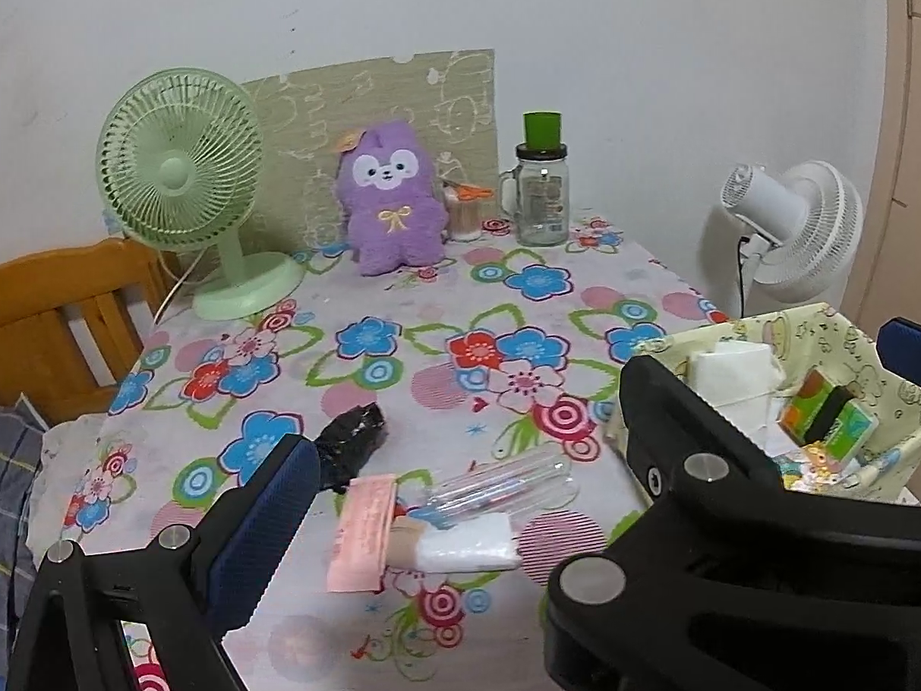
Q1. Give a pixel on the green desk fan, and its distance along the optical axis in mm.
A1. (187, 187), 409 mm

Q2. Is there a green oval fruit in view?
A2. no

Q3. At which pixel can you see the pink packet, and how far away, in mm?
A3. (363, 536), 267 mm

Q4. Give the pixel coordinates of a white soft pack.
A4. (467, 550)

